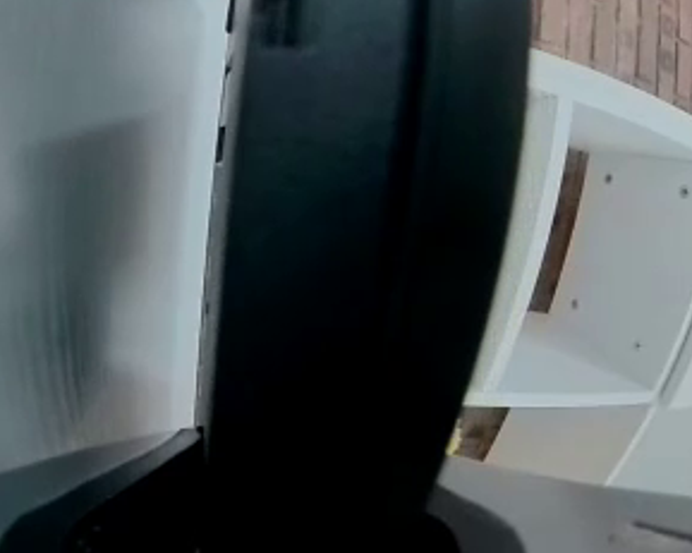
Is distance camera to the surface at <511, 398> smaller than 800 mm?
yes
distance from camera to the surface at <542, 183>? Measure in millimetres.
about 267 mm
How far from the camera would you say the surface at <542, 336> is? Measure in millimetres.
about 469 mm
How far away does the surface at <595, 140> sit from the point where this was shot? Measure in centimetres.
about 39.1 cm
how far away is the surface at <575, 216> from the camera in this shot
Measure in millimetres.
about 542 mm
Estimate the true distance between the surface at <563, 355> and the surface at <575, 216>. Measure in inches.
about 9.5 in
